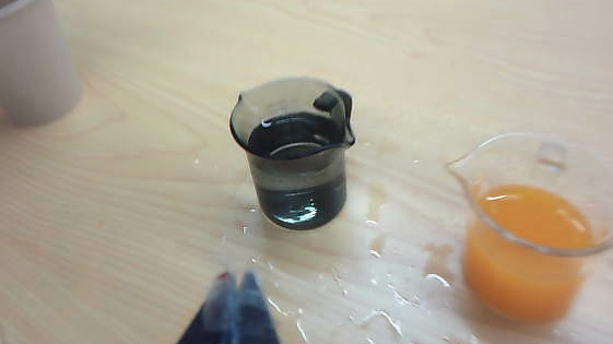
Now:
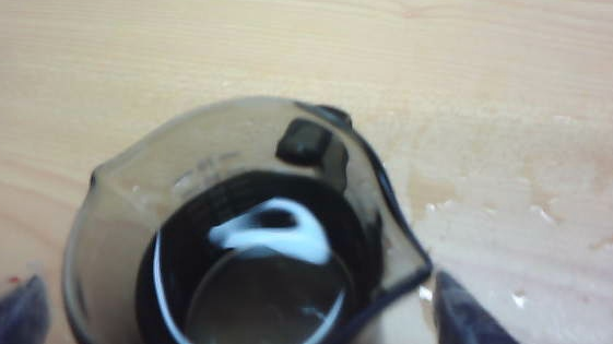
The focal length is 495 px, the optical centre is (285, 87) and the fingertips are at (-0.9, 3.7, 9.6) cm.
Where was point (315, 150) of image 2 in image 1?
[329, 105]
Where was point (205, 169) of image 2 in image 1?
[282, 103]
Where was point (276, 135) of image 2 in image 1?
[315, 96]
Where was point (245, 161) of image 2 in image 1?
[299, 103]
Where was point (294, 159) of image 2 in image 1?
[319, 107]
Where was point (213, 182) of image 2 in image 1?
[283, 110]
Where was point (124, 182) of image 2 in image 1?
[251, 101]
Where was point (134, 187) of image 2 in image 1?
[254, 104]
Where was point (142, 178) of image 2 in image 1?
[258, 101]
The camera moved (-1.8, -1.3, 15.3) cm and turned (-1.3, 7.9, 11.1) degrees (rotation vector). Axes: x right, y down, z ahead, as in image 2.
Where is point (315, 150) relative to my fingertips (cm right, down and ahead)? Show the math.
In image 1: (329, 105)
Lens distortion: small
Without the rotation = (329, 105) rotated by (1.3, -7.9, -11.1) degrees = (263, 92)
Shift in y = 92 - 150 = -58 px
Pixels from centre = 92 - 87 = 5 px
Depth = (focal length * move down - pixels from centre * move ahead) / shift = (495 * (-1.3) - 5 * 15.3) / (-58) = (-643.5 - 76.5) / (-58) = -720 / (-58) = 12.4 cm
Right of the camera = (x - centre x) * depth / focal length = (315 - 285) * 12.4 / 495 = 0.8 cm
Down from the camera = (y - centre y) * depth / focal length = (150 - 87) * 12.4 / 495 = 1.6 cm
From the fingertips = (right, down, depth) - fingertips = (0.8, 1.6, 12.4) - (-0.9, 3.7, 9.6) = (1.7, -2.1, 2.8) cm
Would the fingertips close on that exact spot? no
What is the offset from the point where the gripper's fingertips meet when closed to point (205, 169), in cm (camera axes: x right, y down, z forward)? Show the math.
In image 1: (282, 103)
Lens distortion: small
Without the rotation = (282, 103) rotated by (1.3, -7.9, -11.1) degrees = (216, 99)
Shift in y = 99 - 169 = -70 px
Pixels from centre = 99 - 87 = 12 px
Depth = (focal length * move down - pixels from centre * move ahead) / shift = (495 * (-1.3) - 12 * 15.3) / (-70) = (-643.5 - 183.6) / (-70) = -827.1 / (-70) = 11.8 cm
Right of the camera = (x - centre x) * depth / focal length = (205 - 285) * 11.8 / 495 = -1.9 cm
Down from the camera = (y - centre y) * depth / focal length = (169 - 87) * 11.8 / 495 = 2.0 cm
From the fingertips = (right, down, depth) - fingertips = (-1.9, 2.0, 11.8) - (-0.9, 3.7, 9.6) = (-1.0, -1.7, 2.2) cm
Would the fingertips close on that exact spot? no
